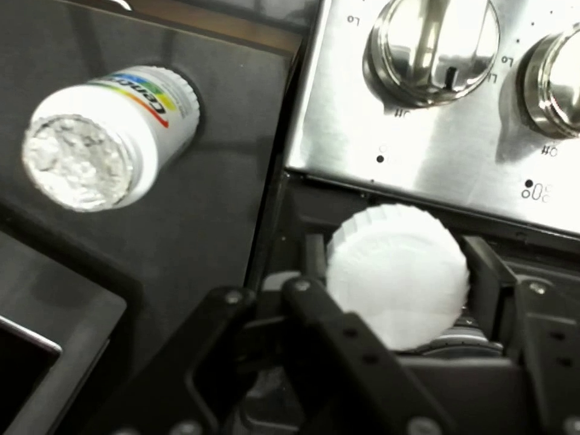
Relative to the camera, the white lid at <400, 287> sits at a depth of 157 mm.
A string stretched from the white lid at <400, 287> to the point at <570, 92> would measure 108 mm.
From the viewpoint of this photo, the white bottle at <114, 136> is 175 mm away.
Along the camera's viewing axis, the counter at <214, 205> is 296 mm out.
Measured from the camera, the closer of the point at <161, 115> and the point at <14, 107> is the point at <161, 115>.
